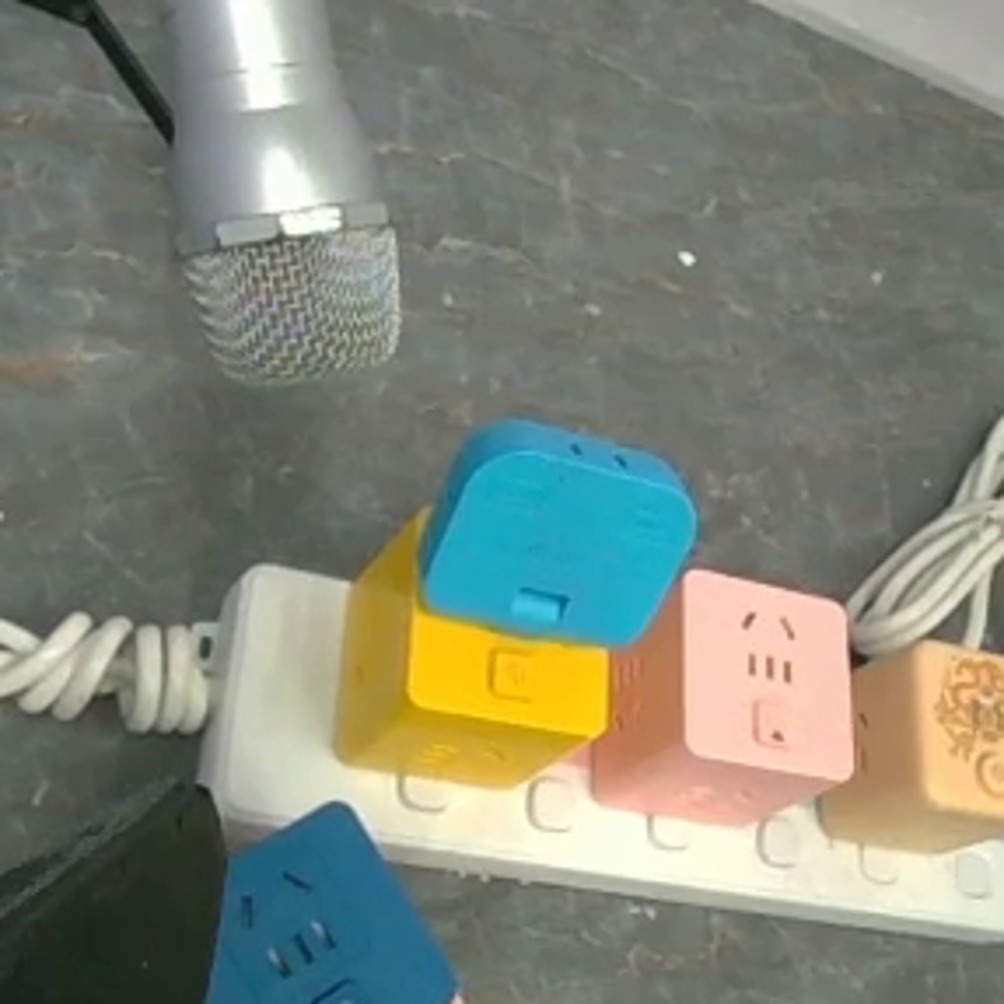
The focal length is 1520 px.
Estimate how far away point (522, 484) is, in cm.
37.5
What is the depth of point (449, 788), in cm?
45.2
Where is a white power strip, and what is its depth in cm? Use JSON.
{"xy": [536, 834], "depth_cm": 46.3}
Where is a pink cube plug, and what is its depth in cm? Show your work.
Location: (722, 746)
Endpoints: (711, 823), (748, 581)
Apparent span = √((748 − 711)² + (823 − 581)²) = 245 px
Physical span ≈ 7.7 cm
Depth = focal length × physical span / apparent span = 1520 × 7.7 / 245 = 47.8 cm
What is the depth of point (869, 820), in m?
0.50
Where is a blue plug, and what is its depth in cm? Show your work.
Location: (554, 547)
Endpoints: (438, 503), (680, 572)
Apparent span = √((680 − 438)² + (572 − 503)²) = 252 px
Physical span ≈ 6.8 cm
Depth = focal length × physical span / apparent span = 1520 × 6.8 / 252 = 41.0 cm
